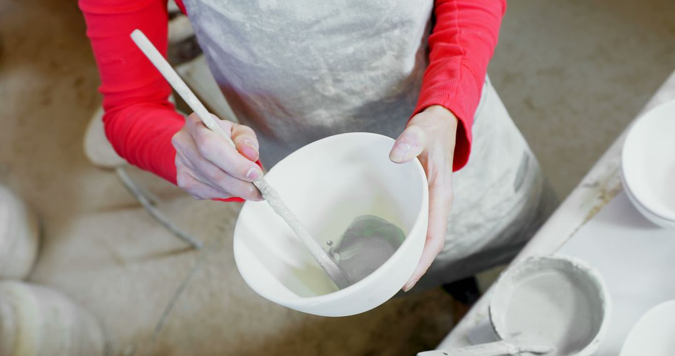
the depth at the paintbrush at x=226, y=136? 697 mm
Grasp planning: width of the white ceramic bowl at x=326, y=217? 196 mm
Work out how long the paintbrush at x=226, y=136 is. 297 mm
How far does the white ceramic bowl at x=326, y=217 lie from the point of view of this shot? 783 mm
